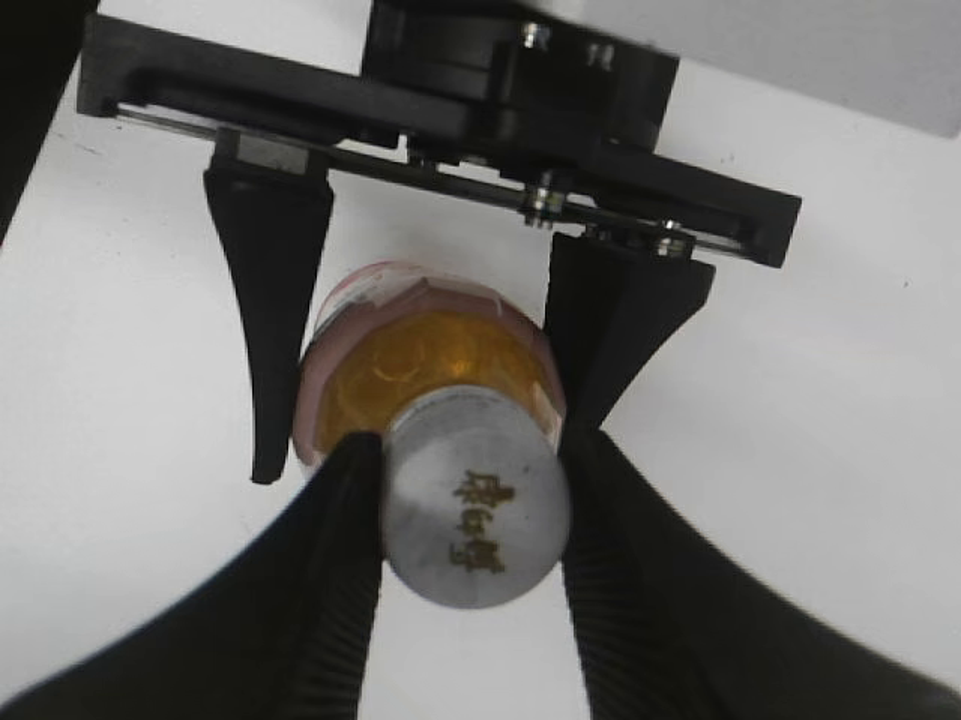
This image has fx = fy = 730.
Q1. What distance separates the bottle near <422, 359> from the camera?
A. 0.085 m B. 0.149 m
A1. B

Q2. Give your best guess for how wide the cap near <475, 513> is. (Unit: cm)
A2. 2.7 cm.

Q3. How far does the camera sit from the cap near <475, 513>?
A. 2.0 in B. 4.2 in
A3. B

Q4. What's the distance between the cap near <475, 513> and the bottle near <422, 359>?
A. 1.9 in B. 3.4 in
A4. A

